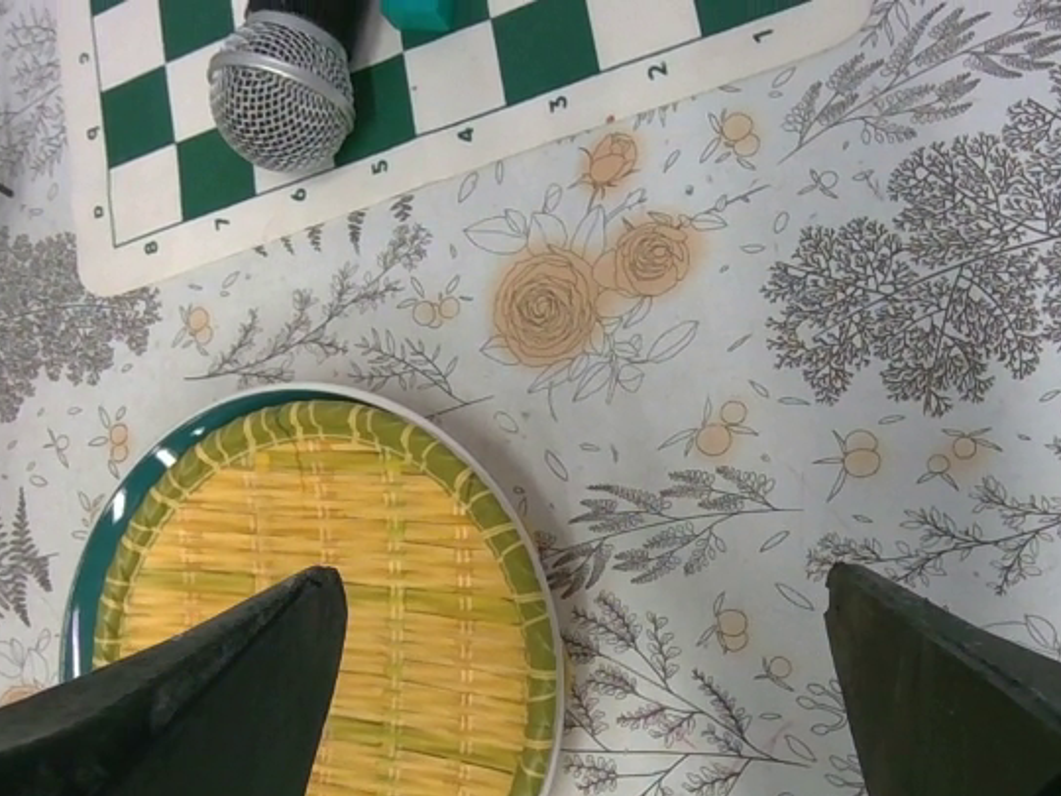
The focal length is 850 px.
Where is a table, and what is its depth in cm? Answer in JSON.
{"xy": [1022, 295], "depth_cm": 25.7}
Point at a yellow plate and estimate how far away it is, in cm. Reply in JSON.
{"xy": [297, 531], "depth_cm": 29.6}
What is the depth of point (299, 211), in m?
0.337
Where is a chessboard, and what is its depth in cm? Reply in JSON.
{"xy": [533, 61], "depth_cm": 31.1}
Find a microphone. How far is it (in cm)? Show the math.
Location: (281, 91)
Edges: (206, 79), (353, 91)
Size in the image = sqrt((353 - 206)^2 + (91 - 79)^2) = 147 px
Actual size: about 5.0 cm
Depth = focal length * actual size / size in the image = 850 * 5.0 / 147 = 28.9 cm
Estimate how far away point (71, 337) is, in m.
0.371
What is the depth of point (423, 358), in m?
0.318
